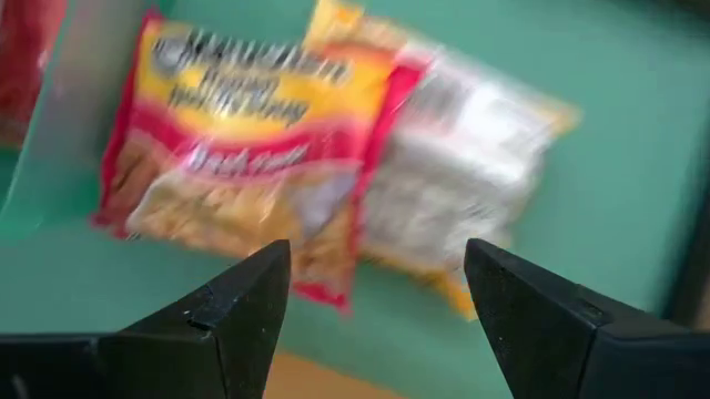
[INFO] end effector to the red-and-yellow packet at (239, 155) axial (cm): 4.6
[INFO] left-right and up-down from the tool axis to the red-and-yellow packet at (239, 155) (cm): 5.6 to the left, then 2.1 up
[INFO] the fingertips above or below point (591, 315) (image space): above
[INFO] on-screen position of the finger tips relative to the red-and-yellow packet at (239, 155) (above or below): below
